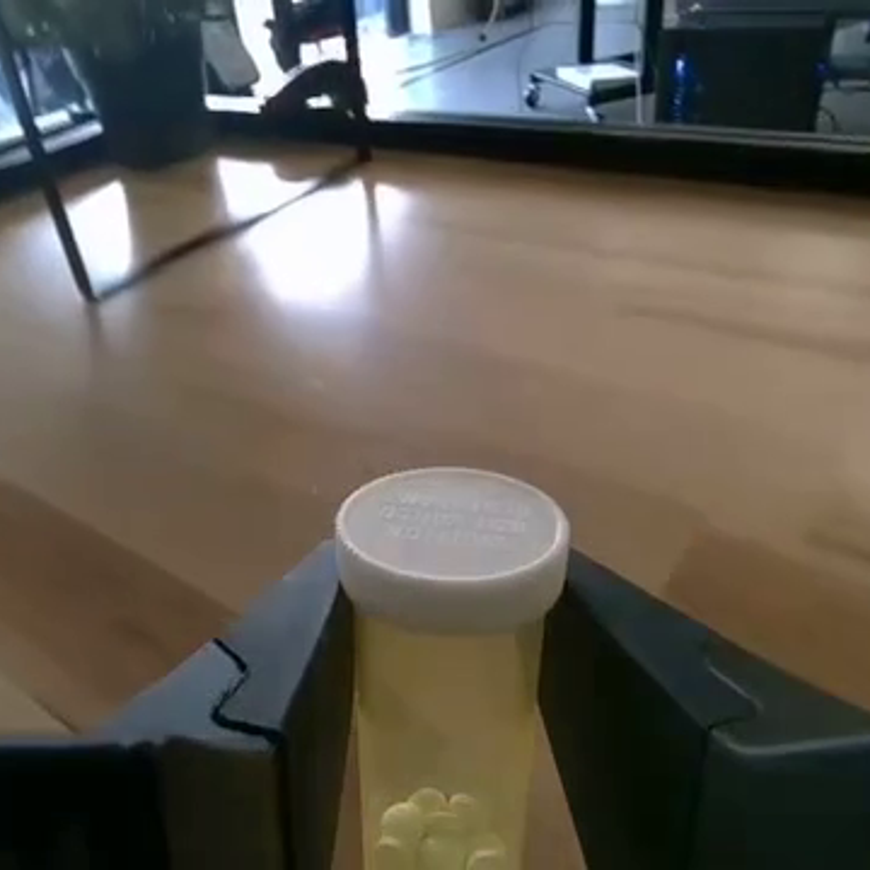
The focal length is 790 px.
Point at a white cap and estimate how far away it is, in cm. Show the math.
Position in the image: (453, 532)
Edge pixels: (339, 551), (566, 551)
Apparent size = 566 - 339 = 227 px
Physical size ≈ 2.4 cm
Distance from the camera = focal length × physical size / apparent size = 790 × 2.4 / 227 = 8.4 cm
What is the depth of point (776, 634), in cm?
16.8
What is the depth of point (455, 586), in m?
0.077
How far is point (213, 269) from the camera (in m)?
0.371
